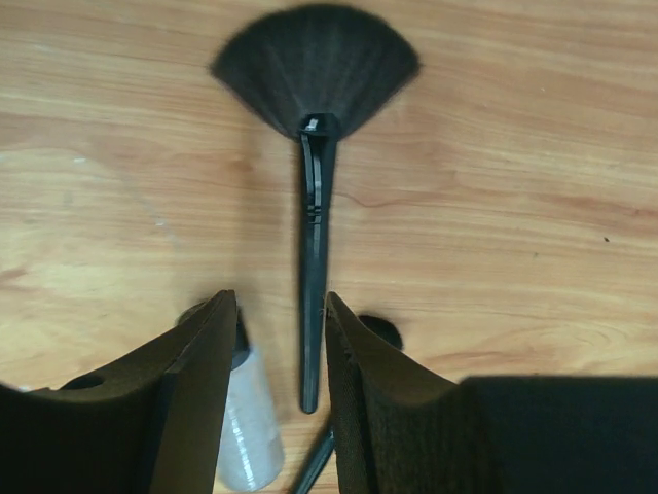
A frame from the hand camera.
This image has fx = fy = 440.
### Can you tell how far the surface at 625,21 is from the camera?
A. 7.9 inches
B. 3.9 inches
A.

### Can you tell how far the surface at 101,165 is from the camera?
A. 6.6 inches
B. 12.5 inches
A.

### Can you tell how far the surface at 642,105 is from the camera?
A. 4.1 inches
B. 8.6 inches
B.

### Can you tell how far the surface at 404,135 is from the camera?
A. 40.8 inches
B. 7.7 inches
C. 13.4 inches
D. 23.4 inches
B.

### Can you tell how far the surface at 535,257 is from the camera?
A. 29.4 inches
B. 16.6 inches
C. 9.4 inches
C.

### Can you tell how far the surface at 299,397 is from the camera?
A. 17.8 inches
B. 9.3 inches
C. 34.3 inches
B.

